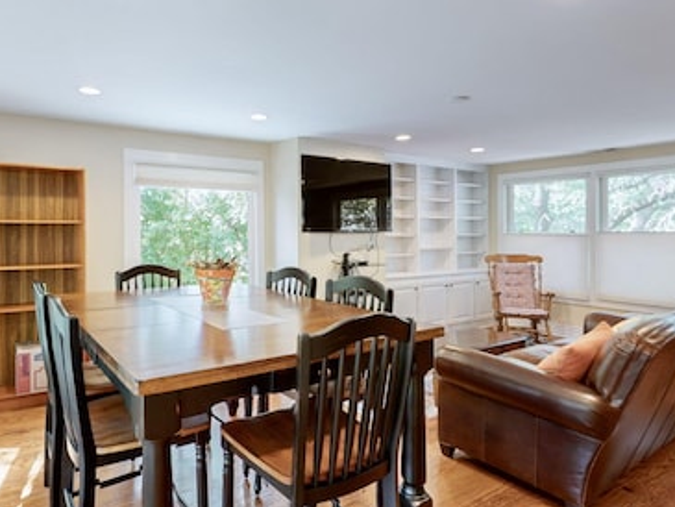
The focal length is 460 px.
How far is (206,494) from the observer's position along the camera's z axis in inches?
63.3

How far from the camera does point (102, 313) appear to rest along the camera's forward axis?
208 cm

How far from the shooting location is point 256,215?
487 centimetres

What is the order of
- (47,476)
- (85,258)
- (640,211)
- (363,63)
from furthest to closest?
(640,211) → (85,258) → (363,63) → (47,476)

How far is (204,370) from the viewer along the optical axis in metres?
1.28

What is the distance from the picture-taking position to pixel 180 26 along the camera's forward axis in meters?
1.98

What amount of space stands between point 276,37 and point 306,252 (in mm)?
2824

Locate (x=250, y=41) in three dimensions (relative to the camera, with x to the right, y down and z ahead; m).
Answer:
(-0.45, -1.07, 2.20)

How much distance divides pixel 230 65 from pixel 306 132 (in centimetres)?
193

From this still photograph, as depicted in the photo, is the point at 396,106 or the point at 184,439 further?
the point at 396,106

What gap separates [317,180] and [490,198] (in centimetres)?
352

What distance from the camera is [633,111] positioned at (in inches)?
161

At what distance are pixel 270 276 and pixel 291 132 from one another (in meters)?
1.72

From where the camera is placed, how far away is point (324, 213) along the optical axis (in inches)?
192

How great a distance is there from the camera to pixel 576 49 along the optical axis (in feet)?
8.59

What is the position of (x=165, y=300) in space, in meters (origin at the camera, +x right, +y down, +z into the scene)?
(-1.00, 0.27, 2.52)

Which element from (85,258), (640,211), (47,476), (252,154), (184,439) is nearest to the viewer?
(184,439)

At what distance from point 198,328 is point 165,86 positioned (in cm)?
177

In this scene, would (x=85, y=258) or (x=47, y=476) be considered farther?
(x=85, y=258)

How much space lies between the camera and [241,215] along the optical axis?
15.8ft

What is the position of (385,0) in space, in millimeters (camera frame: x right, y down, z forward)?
(181, -1052, 1919)

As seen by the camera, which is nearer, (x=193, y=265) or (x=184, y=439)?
(x=184, y=439)

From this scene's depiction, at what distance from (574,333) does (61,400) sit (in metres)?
6.25
